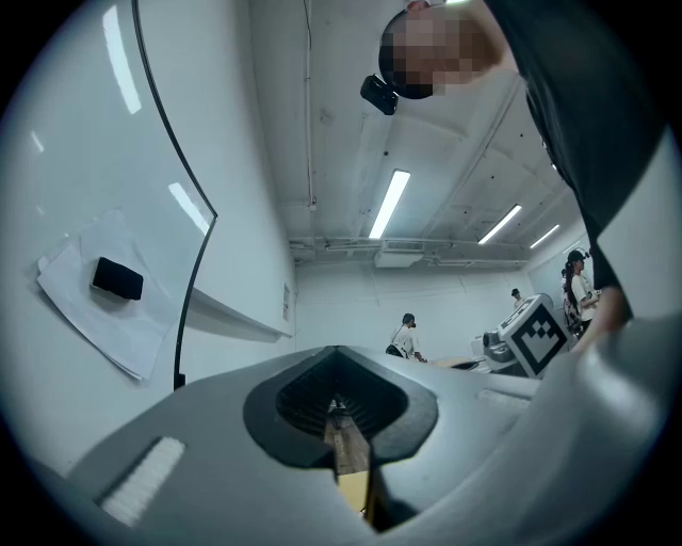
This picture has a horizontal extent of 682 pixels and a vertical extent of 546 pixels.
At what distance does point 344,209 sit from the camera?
2830 mm

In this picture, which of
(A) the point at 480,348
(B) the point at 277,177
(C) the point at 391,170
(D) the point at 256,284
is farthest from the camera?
(A) the point at 480,348

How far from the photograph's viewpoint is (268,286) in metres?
1.686

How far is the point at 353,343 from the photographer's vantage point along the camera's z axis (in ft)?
9.917

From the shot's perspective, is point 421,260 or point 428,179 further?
point 421,260

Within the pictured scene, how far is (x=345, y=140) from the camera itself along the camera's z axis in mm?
1800

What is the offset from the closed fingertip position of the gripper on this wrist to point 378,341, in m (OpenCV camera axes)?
(0.759, 1.362, 2.980)

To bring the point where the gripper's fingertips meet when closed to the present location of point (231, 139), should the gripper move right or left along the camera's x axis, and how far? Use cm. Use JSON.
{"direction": "left", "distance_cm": 77.8}

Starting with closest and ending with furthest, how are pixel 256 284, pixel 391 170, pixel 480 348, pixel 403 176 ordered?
pixel 256 284 → pixel 403 176 → pixel 391 170 → pixel 480 348

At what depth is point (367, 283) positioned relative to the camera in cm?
367.3

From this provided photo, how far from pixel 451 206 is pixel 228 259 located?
13.165 feet

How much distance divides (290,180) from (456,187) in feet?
10.002

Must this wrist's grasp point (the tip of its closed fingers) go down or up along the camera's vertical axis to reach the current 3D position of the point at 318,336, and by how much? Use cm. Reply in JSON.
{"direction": "down", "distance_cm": 120.1}

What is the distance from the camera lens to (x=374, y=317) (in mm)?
3318

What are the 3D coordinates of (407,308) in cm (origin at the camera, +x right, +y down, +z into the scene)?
(151.9, 82.8, 348.1)

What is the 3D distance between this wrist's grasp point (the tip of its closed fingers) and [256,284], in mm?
1482

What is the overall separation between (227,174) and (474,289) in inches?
223.51

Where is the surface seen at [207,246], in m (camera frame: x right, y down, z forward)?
(-0.696, -0.134, 0.689)

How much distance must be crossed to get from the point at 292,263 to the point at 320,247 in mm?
688

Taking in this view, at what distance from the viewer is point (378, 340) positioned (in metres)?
3.101

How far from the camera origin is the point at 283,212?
2.494 meters

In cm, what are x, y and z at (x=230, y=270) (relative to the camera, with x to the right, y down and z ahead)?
(-72.2, -1.5, 93.0)

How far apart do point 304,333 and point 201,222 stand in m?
2.908

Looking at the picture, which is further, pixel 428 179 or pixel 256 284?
pixel 428 179

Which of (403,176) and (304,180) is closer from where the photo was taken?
(403,176)

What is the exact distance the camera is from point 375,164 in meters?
2.144

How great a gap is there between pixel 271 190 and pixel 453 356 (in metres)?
4.802
